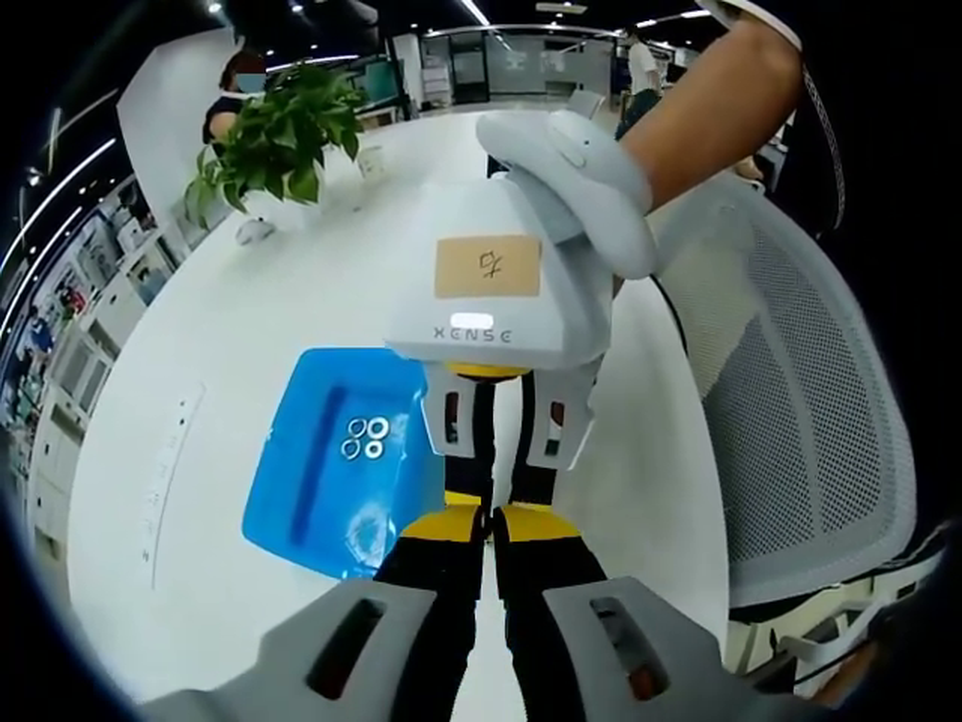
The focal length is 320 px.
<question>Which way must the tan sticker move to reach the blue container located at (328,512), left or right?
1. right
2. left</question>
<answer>2</answer>
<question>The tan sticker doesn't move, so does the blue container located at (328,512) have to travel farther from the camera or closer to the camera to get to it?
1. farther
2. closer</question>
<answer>2</answer>
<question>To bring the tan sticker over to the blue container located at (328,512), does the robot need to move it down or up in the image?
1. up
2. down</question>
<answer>2</answer>
